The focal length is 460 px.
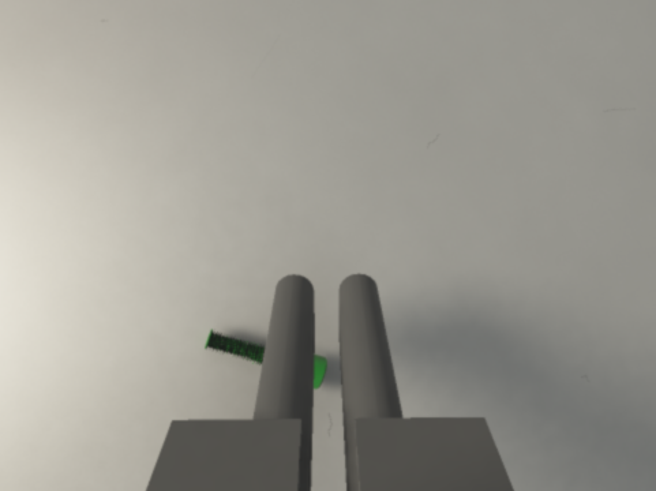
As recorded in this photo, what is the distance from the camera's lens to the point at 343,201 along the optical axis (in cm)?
14.5

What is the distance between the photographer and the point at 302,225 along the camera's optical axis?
0.141 m

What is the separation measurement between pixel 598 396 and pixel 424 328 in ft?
0.206

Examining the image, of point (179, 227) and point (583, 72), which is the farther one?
point (583, 72)

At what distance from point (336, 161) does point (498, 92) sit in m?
0.067

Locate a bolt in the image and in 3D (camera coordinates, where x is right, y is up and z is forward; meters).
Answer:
[257,353], at (-0.019, -0.030, 0.125)

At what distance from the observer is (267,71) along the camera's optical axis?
14.9 centimetres

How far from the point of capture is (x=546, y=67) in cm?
17.0

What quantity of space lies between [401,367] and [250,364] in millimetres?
46

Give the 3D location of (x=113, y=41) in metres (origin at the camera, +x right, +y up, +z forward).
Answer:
(-0.066, 0.063, 0.141)

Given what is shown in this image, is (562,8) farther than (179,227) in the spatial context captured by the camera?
Yes

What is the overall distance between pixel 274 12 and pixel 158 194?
0.239 feet

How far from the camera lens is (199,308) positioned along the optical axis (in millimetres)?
130

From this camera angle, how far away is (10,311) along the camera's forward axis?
0.121 m

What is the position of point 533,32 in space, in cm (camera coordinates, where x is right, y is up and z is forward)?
(7.7, 8.0, 17.2)

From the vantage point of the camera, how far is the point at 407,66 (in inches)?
6.26

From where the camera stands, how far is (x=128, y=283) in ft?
0.420

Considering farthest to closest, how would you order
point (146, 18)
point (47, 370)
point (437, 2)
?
point (437, 2)
point (146, 18)
point (47, 370)
